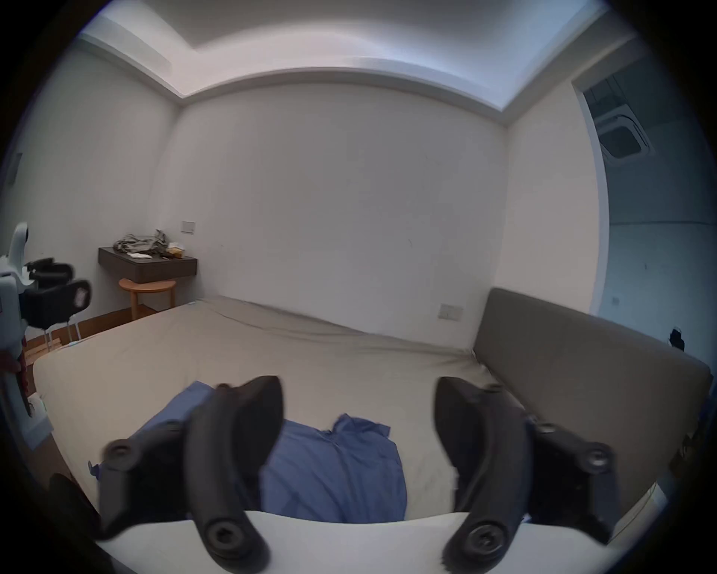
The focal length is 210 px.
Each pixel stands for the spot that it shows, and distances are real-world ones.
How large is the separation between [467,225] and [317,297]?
3.812ft

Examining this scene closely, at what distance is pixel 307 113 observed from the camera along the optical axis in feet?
4.053

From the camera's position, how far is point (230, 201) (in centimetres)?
135.8

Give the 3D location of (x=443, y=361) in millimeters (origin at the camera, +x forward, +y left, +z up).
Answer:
(1170, -516, -452)

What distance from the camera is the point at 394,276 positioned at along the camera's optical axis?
139.0 cm

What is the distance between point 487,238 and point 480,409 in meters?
1.582

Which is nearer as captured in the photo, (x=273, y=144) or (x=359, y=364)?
(x=359, y=364)

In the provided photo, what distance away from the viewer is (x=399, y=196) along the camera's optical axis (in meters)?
1.314

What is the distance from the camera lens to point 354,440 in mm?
497

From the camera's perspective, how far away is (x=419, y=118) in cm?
121.2

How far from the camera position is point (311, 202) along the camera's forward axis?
1.343 meters

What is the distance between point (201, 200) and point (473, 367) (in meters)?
2.379

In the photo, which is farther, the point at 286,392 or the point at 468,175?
the point at 468,175

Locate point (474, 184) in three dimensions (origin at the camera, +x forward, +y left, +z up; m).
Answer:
(1.272, -0.833, 0.740)

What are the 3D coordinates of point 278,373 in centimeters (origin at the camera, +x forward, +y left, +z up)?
(75.8, 31.7, -34.3)

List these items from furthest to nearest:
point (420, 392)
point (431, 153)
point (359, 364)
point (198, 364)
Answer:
point (431, 153), point (359, 364), point (420, 392), point (198, 364)

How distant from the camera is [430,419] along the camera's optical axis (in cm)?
64.8

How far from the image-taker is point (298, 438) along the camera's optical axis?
0.475 metres

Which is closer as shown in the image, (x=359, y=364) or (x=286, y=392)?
(x=286, y=392)

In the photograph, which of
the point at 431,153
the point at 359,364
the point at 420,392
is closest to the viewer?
the point at 420,392

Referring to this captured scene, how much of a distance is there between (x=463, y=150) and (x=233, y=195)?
1.764 m

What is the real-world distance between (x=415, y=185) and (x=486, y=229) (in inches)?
23.65

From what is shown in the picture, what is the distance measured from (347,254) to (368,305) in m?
0.370
